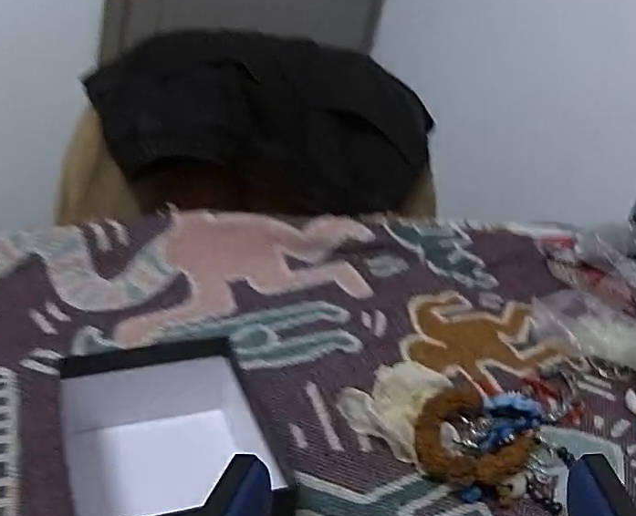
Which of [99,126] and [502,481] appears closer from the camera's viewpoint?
[502,481]

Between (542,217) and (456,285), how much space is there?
745 millimetres

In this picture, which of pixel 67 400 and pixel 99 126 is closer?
pixel 67 400

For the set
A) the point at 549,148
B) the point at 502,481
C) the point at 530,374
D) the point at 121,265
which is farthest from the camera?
the point at 549,148

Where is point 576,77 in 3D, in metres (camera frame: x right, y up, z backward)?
(0.535, 0.403, -1.071)

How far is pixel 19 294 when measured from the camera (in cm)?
42.3

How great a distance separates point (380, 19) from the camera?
1778 mm

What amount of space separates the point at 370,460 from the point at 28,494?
21.1cm

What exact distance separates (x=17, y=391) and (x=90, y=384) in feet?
0.269

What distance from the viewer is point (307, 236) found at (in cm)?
55.4

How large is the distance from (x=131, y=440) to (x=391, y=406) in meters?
0.169

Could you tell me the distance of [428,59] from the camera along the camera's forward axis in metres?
1.560

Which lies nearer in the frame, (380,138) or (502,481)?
(502,481)

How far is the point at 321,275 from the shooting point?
525mm

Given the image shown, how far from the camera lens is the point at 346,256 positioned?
0.561 meters

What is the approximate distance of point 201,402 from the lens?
0.340 meters

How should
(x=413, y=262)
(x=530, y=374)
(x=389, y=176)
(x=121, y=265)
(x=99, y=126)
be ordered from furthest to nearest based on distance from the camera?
(x=389, y=176) > (x=99, y=126) > (x=413, y=262) > (x=121, y=265) > (x=530, y=374)

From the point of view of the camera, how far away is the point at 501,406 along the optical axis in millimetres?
343

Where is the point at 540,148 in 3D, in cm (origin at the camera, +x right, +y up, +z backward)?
(49.4, 25.8, -118.7)

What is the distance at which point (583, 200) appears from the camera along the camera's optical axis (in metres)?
1.079

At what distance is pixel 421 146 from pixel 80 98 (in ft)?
3.940

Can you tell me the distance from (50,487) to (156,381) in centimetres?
9.1

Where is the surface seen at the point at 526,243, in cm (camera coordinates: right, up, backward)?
(25.0, 2.0, -64.6)
